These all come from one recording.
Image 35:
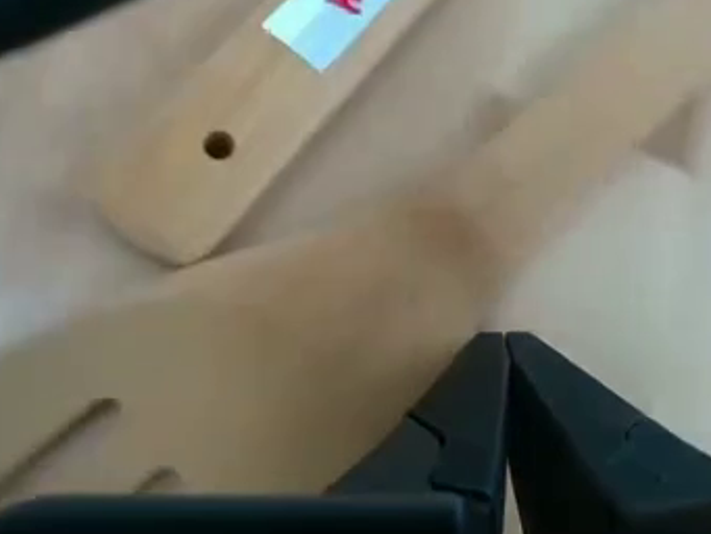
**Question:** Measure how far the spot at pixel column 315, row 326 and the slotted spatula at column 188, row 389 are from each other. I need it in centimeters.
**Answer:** 2.2 cm

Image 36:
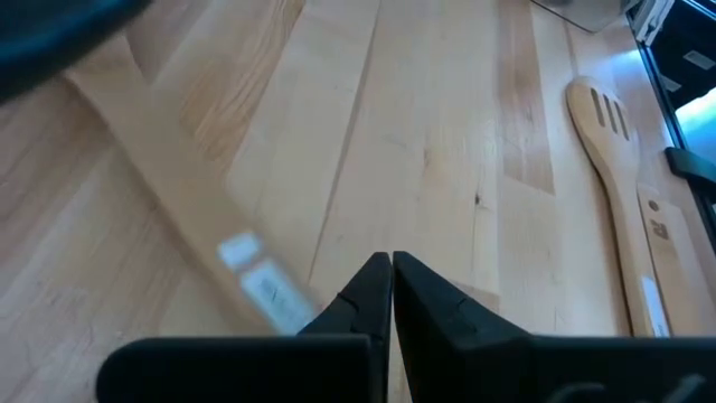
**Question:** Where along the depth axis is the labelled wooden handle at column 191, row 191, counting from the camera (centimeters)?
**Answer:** 14.0 cm

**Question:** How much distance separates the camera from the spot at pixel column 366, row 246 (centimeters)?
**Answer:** 15.7 cm

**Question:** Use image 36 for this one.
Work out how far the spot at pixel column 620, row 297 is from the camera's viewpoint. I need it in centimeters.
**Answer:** 19.9 cm

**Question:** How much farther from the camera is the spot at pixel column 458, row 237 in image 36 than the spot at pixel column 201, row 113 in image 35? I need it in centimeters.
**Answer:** 6.3 cm

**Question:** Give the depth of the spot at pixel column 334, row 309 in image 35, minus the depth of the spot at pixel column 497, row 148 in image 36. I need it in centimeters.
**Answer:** -10.1 cm

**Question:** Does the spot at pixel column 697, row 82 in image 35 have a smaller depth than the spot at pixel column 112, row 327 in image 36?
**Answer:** Nope

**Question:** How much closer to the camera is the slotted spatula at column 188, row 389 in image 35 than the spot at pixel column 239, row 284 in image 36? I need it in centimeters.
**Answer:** 2.4 cm

